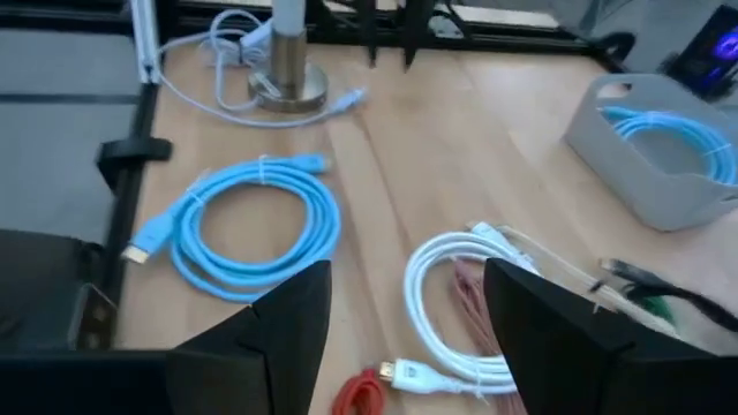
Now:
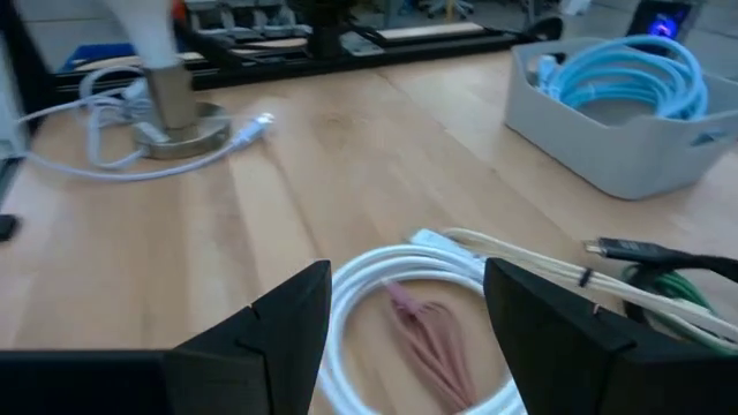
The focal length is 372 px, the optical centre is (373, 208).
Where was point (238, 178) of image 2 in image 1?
[335, 141]
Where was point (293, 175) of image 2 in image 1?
[380, 149]
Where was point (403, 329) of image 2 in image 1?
[460, 292]
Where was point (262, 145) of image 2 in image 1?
[354, 115]
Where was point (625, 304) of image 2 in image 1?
[619, 311]
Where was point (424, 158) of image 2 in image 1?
[487, 156]
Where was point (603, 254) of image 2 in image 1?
[612, 271]
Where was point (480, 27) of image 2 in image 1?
[555, 23]
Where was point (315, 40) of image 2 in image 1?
[403, 13]
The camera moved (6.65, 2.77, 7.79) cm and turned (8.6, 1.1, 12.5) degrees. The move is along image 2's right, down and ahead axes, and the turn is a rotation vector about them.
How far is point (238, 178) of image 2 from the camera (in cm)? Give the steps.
Match in image 1: (335, 141)
Lens distortion: small
Without the rotation = (335, 141) rotated by (-8.6, -1.1, -12.5) degrees = (321, 207)
Shift in x = 321 - 238 = 83 px
Pixels from centre = 321 - 373 = -52 px
Depth = (focal length * move right - pixels from centre * move ahead) / shift = (372 * 6.65 - (-52) * 7.79) / 83 = (2473.8 - (-405.08)) / 83 = 2878.88 / 83 = 34.7 cm
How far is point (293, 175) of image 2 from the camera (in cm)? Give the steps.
Match in image 1: (380, 149)
Lens distortion: small
Without the rotation = (380, 149) rotated by (-8.6, -1.1, -12.5) degrees = (366, 206)
Shift in x = 366 - 293 = 73 px
Pixels from centre = 366 - 373 = -7 px
Depth = (focal length * move right - pixels from centre * move ahead) / shift = (372 * 6.65 - (-7) * 7.79) / 73 = (2473.8 - (-54.53)) / 73 = 2528.33 / 73 = 34.6 cm
